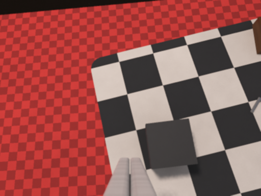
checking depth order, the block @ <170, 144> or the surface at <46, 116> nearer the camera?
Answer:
block @ <170, 144>
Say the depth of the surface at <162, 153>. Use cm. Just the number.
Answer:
20.2
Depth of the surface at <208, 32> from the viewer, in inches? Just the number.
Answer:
11.1
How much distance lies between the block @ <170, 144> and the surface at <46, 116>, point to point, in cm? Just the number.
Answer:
15.8
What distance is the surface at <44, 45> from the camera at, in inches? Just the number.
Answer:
11.5
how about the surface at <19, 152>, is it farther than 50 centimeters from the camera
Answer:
No
